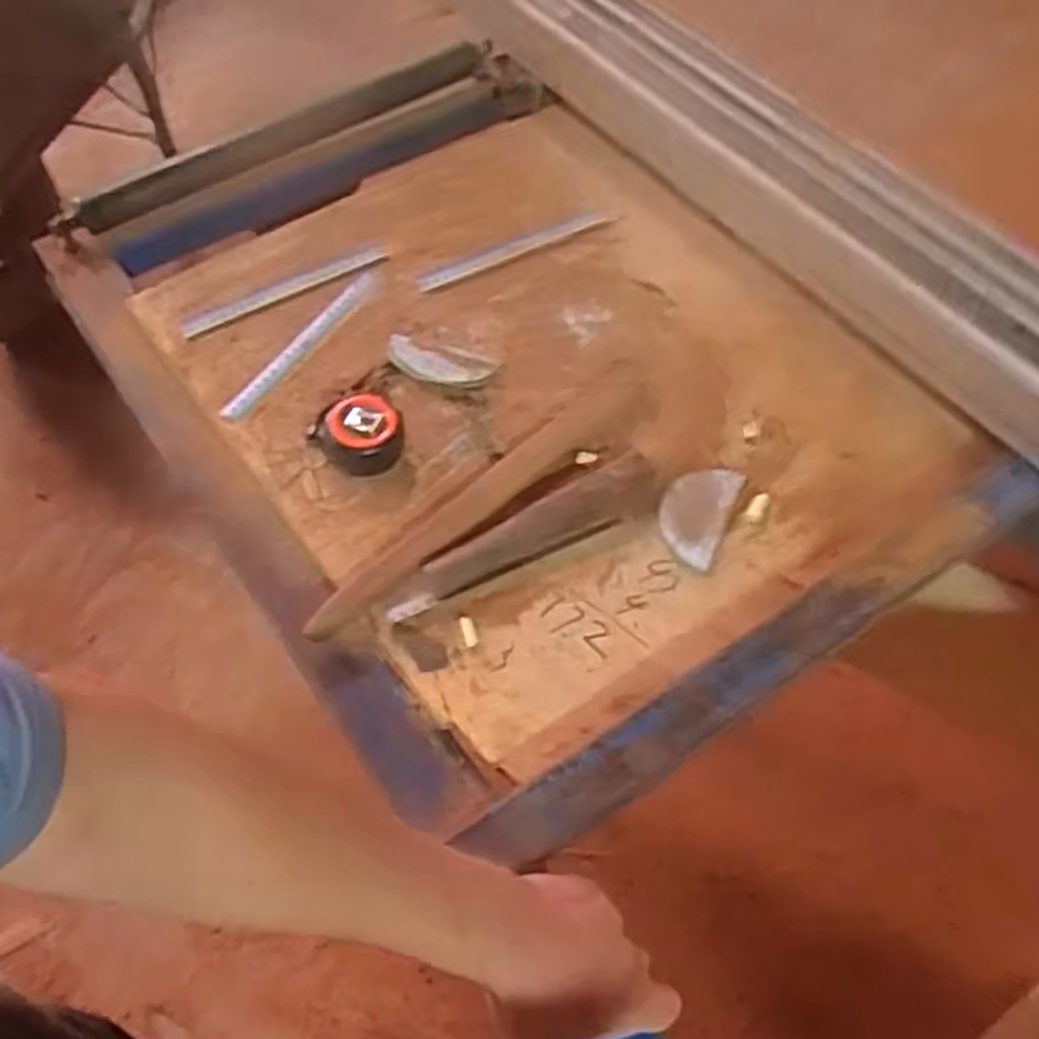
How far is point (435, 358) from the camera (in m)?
0.753
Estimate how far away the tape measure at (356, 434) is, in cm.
69.9
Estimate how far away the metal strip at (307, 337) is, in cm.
77.6
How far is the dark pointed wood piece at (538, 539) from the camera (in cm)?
65.8
